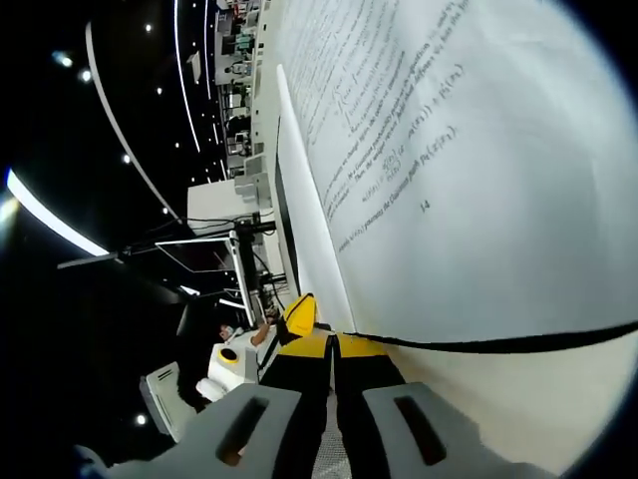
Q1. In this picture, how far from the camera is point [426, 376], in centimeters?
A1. ~6.5 centimeters

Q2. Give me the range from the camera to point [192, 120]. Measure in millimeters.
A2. ~3844 millimeters

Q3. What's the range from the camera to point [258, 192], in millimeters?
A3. ~3718 millimeters

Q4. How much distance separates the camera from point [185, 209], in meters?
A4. ~4.060 meters

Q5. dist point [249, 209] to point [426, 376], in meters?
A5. ~4.446 meters

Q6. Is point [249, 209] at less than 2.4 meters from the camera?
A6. no

